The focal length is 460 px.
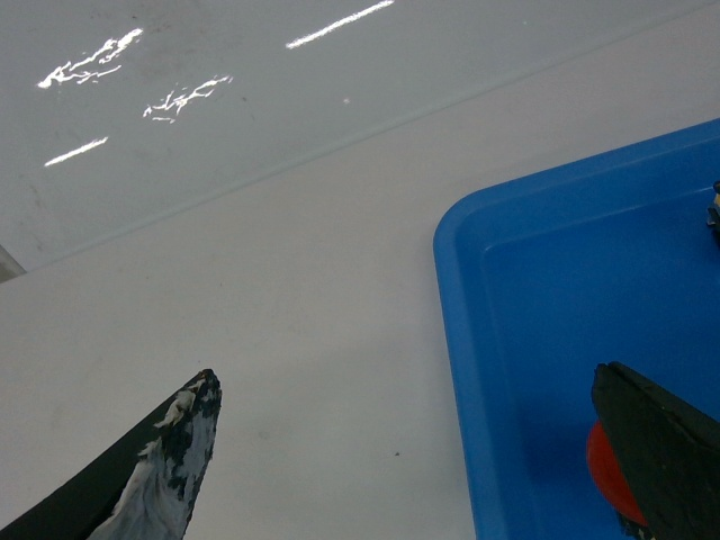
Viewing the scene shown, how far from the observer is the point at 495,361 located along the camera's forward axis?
0.24 metres

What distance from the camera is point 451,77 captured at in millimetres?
375

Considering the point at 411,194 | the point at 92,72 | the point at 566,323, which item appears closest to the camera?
the point at 566,323

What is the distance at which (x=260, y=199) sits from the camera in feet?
1.34

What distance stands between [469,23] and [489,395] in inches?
11.45

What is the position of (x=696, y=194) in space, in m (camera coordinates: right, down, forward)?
(0.180, -0.046, 0.249)

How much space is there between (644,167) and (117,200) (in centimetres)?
46.4

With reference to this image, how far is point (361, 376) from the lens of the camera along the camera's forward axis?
277 millimetres

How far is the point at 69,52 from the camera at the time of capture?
392 mm

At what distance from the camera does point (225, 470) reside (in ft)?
0.93

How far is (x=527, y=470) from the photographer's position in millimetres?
213

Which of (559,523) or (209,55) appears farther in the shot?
(209,55)

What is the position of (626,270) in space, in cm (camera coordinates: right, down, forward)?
(13.8, -0.3, 24.4)

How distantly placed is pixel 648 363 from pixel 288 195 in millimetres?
296

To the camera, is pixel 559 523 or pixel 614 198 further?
pixel 614 198

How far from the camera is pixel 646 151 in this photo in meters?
0.25

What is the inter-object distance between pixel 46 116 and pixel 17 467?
0.31 meters
